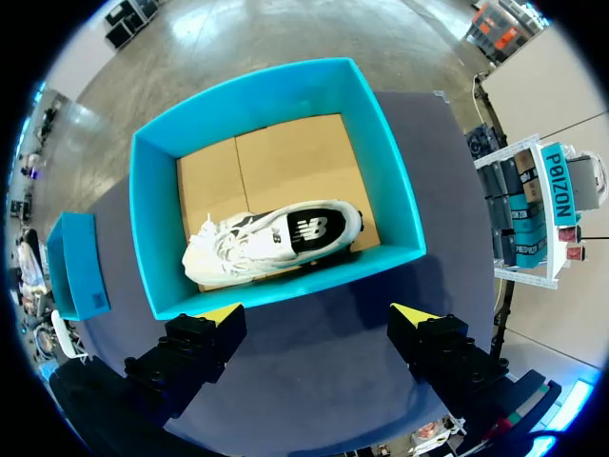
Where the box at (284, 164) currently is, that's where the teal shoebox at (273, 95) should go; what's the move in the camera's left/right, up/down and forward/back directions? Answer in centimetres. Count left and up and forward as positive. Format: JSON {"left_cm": -1.0, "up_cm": -9.5, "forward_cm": 8.2}
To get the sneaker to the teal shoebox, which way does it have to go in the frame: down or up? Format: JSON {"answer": "up"}
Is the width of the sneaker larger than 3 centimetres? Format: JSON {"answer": true}
